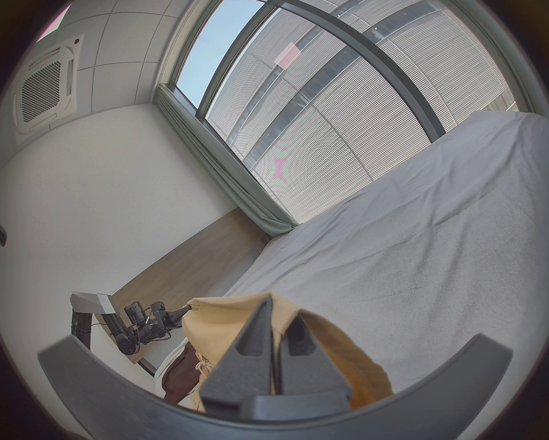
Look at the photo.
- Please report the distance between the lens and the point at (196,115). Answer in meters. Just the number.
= 1.392
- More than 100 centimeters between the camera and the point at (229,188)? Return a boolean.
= True
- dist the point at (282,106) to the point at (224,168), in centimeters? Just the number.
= 74.9
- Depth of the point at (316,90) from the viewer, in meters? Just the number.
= 0.835
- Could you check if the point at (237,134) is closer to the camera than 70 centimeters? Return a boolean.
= False
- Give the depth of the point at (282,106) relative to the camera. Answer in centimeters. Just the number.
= 99.3
